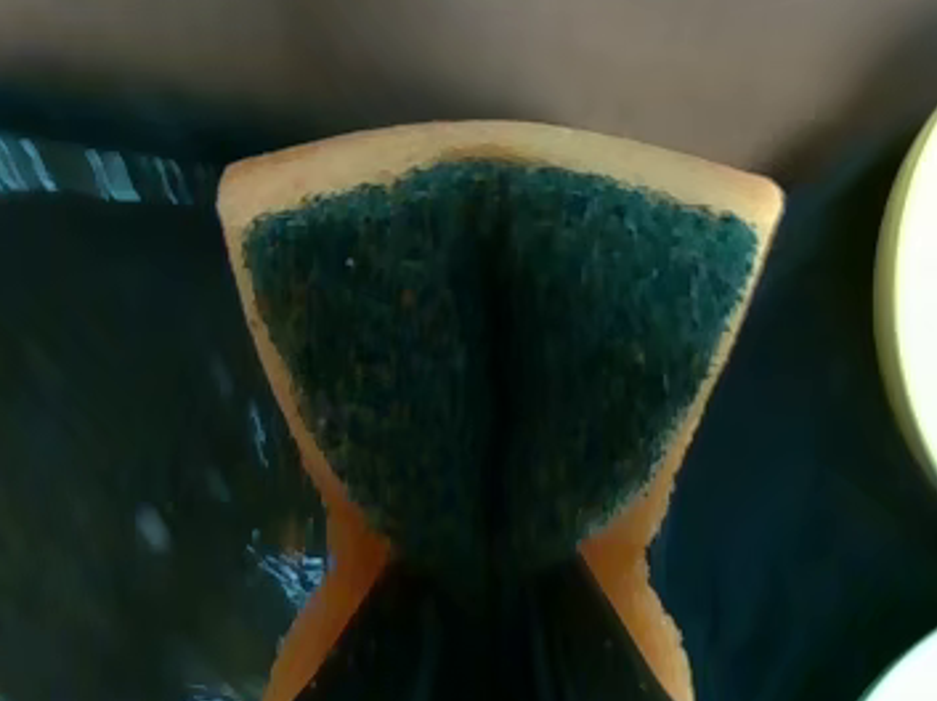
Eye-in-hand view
Width-wise, the dark sponge comes in at 4.2 centimeters.
The dark sponge appears at a camera distance of 7.9 centimeters.
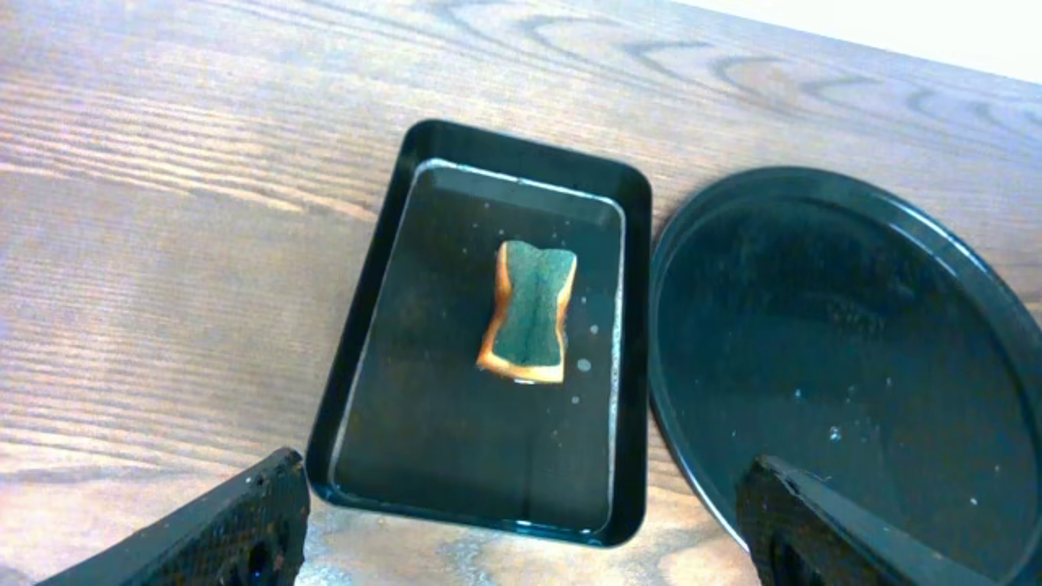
Width-wise, the sponge comes in at 4.6 centimeters.
The sponge appears at a camera distance of 33.2 centimeters.
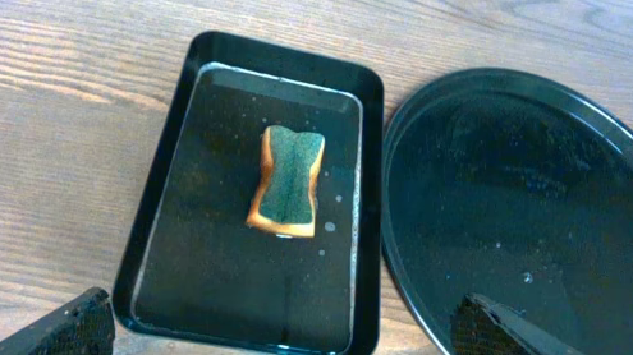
Width-wise, the rectangular tray comes in at 19.2 centimeters.
The rectangular tray appears at a camera distance of 32.4 centimeters.
